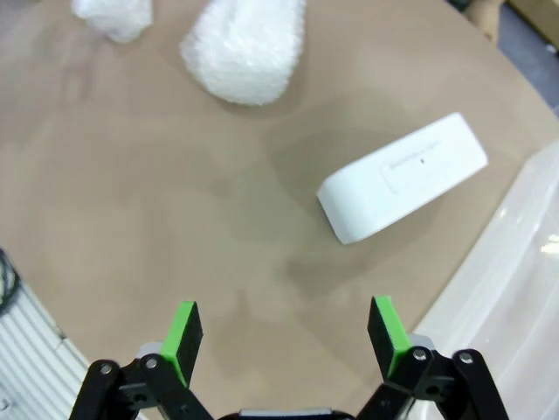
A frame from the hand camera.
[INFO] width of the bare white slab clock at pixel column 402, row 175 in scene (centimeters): 4.8
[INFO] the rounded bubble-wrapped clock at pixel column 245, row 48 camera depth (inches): 7.9
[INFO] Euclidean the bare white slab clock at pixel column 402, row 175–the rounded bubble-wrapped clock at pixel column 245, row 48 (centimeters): 14.0
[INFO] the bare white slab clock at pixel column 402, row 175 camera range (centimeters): 20.7
